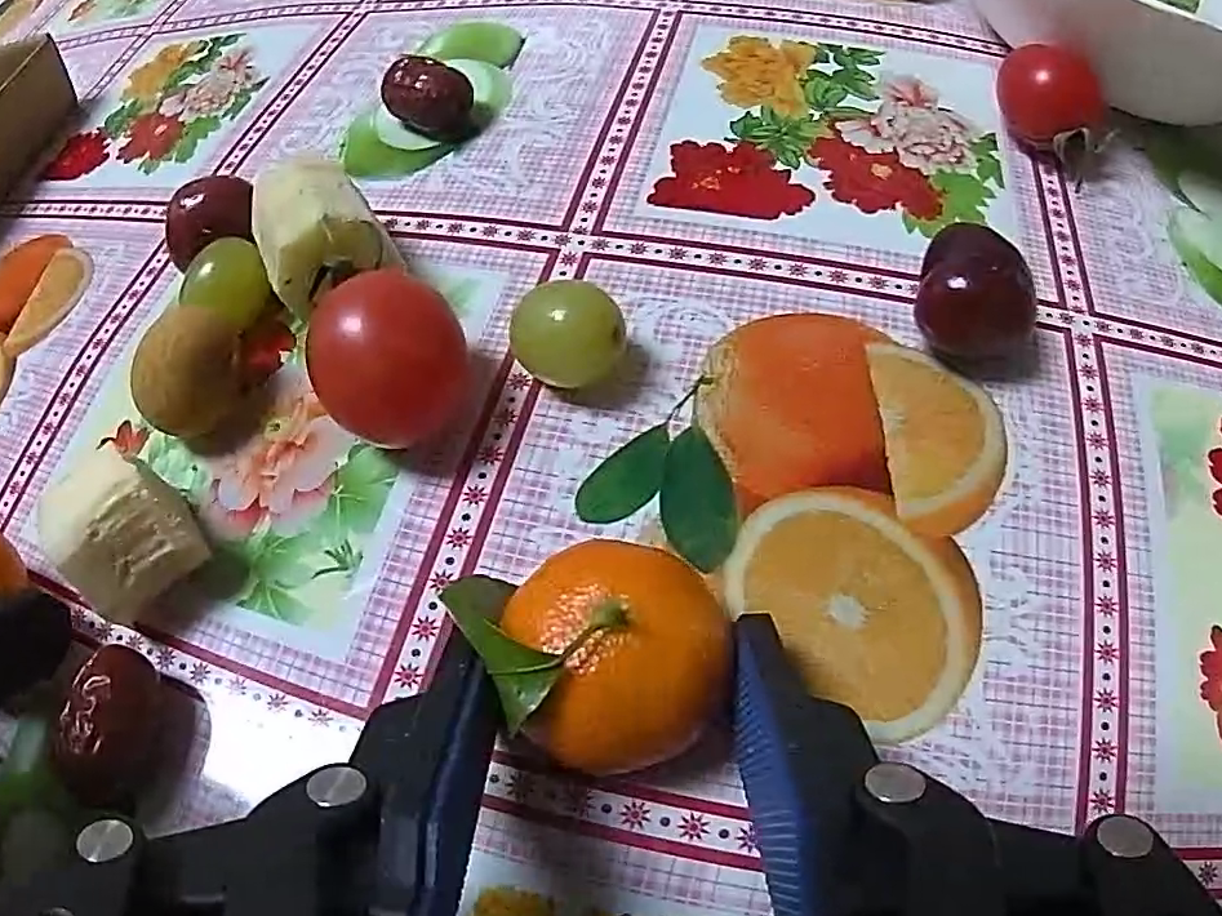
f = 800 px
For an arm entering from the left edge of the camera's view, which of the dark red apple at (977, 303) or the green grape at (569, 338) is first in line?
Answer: the green grape
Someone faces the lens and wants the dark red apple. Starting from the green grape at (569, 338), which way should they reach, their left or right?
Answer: left
